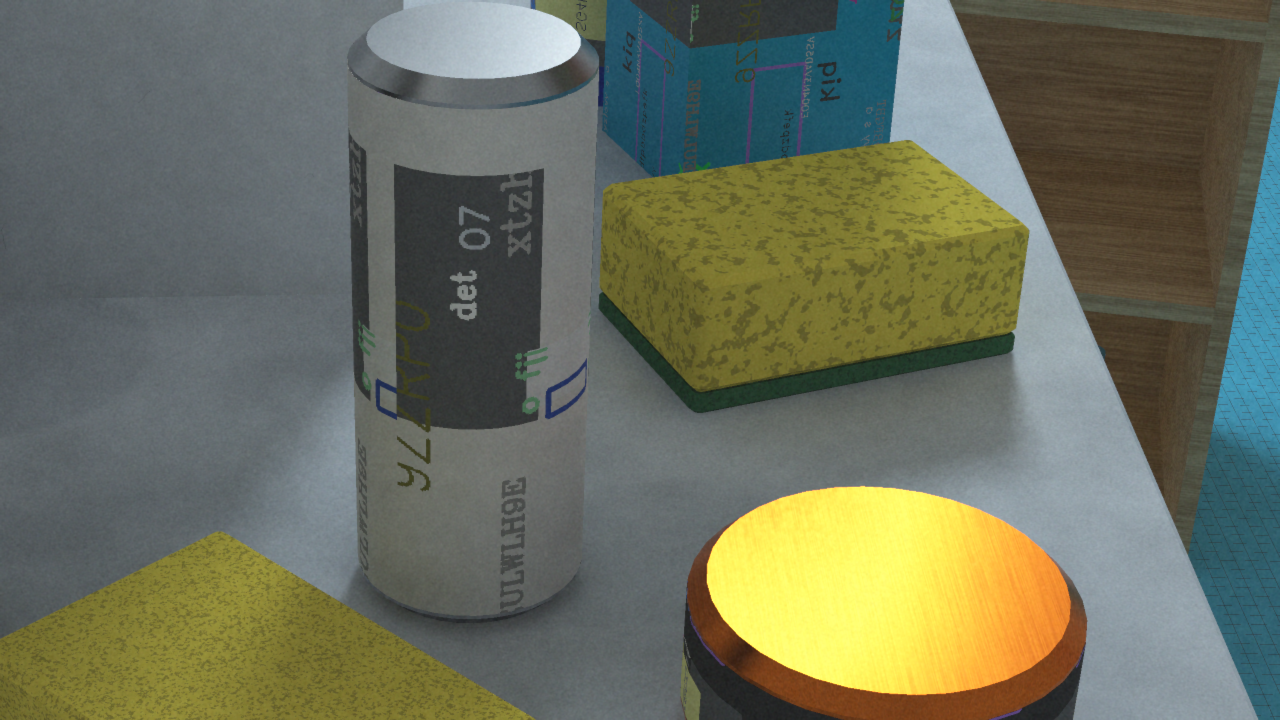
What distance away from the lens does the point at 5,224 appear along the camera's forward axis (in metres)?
0.635

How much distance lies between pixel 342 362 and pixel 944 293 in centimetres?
16.8

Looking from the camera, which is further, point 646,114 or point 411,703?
point 646,114

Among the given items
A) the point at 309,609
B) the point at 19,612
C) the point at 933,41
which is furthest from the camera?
the point at 933,41

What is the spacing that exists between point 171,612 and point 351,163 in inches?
3.99

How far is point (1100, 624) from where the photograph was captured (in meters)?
0.527

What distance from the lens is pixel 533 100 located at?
1.491 ft

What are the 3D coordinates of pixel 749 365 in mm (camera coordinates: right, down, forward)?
(29, 1, 604)

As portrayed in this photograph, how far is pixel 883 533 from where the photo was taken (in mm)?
493

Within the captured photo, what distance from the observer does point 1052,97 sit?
219.3 cm

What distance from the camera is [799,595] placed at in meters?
0.471

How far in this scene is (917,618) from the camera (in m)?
0.466

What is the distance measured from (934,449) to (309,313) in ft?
0.605

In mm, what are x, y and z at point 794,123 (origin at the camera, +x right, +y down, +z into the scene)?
(50, -76, 725)

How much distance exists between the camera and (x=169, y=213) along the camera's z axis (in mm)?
639

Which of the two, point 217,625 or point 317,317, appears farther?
point 317,317

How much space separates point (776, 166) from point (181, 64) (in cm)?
17.1

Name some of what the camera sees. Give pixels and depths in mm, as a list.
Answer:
- can (471, 304): 473 mm
